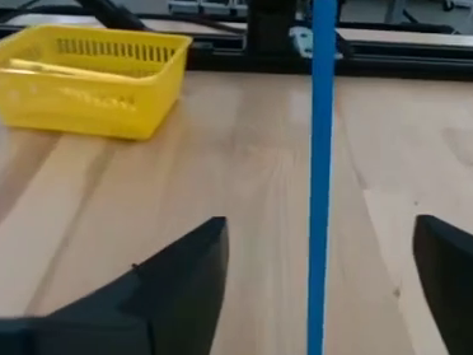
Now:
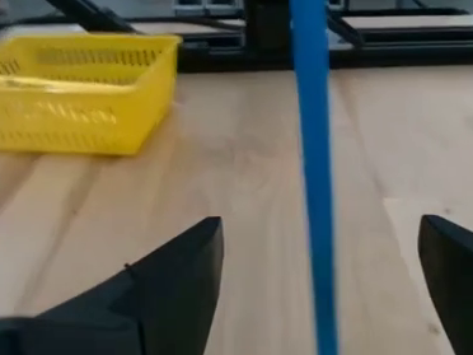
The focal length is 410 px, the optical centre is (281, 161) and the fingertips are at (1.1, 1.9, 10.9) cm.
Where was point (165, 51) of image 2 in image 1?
[178, 49]
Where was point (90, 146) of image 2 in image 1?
[108, 130]
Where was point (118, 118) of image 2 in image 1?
[137, 108]
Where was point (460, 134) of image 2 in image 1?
[434, 141]
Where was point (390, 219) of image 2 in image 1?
[369, 208]
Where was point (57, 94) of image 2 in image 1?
[83, 82]
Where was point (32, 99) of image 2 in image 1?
[59, 85]
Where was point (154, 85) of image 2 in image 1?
[169, 80]
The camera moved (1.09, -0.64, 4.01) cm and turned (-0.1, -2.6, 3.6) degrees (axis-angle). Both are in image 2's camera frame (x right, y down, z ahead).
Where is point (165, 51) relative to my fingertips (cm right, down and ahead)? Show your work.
Same point in image 1: (178, 49)
Lens distortion: small
Corrected for the turn = (178, 49) rotated by (0.1, 2.6, -3.6) degrees = (191, 55)
Shift in x = 191 - 165 = 26 px
Pixels from centre = 191 - 281 = -90 px
Depth = (focal length · move right - pixels from centre · move ahead) / shift = (410 · 1.09 - (-90) · 4.01) / 26 = (446.9 - (-360.9)) / 26 = 807.8 / 26 = 31.1 cm
Right of the camera = (x - centre x) · depth / focal length = (165 - 281) · 31.1 / 410 = -8.8 cm
Down from the camera = (y - centre y) · depth / focal length = (51 - 161) · 31.1 / 410 = -8.3 cm
Offset = (right, down, depth) - fingertips = (-8.8, -8.3, 31.1) - (1.1, 1.9, 10.9) = (-9.9, -10.2, 20.2) cm
Would the fingertips close on that exact spot? no
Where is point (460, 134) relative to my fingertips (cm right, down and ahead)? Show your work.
Same point in image 1: (434, 141)
Lens distortion: small
Corrected for the turn = (434, 141) rotated by (0.1, 2.6, -3.6) degrees = (454, 130)
Shift in x = 454 - 460 = -6 px, too small to triangulate
Estimated depth ≈ 31.7 cm
Right of the camera ≈ 14.0 cm
Down from the camera ≈ -2.1 cm
Offset = (right, down, depth) - fingertips = (14.0, -2.1, 31.7) - (1.1, 1.9, 10.9) = (12.9, -4.0, 20.8) cm
Would the fingertips close on that exact spot? no
